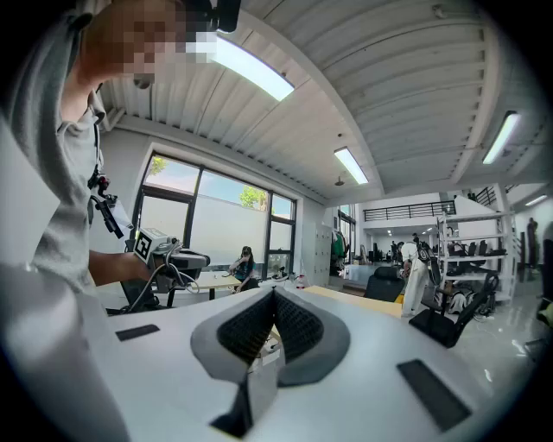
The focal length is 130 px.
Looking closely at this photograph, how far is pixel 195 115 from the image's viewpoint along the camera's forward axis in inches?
52.89

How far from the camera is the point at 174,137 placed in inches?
59.10

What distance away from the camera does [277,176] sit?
281.6 cm

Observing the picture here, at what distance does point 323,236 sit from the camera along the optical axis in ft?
10.913

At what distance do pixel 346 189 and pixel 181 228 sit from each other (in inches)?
155.56

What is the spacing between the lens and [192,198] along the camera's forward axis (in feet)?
6.662

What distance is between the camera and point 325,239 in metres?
3.377

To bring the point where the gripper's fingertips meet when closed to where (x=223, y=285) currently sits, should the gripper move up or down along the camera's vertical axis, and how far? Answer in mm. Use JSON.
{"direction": "down", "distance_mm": 715}

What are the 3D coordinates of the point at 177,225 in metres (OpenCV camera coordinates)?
(-1.663, 0.041, 1.896)

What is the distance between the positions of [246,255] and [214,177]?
5.277 ft

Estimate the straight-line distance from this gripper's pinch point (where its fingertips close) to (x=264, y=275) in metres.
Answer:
3.006

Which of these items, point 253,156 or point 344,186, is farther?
point 344,186

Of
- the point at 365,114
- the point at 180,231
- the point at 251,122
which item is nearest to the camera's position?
the point at 365,114

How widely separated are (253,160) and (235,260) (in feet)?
6.674

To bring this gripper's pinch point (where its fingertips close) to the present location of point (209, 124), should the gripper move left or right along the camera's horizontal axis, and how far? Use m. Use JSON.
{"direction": "left", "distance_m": 0.994}

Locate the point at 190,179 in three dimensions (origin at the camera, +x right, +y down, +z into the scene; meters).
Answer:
(-1.538, -0.776, 2.035)

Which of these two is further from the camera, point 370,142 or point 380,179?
point 380,179

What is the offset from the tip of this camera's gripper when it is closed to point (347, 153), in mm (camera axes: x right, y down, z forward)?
(973, -1005, 1417)

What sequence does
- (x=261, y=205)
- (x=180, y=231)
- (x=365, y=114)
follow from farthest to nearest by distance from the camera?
(x=261, y=205)
(x=180, y=231)
(x=365, y=114)

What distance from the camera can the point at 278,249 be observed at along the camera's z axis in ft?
10.706

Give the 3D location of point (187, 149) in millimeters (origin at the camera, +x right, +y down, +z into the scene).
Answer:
(-1440, -1198, 1725)

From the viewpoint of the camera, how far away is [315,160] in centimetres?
229.5

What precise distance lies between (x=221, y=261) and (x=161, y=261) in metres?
2.331

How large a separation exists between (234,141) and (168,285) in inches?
91.37

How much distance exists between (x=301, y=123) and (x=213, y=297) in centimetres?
265.6

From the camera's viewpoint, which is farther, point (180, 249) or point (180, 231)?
point (180, 231)

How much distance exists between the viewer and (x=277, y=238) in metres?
3.277
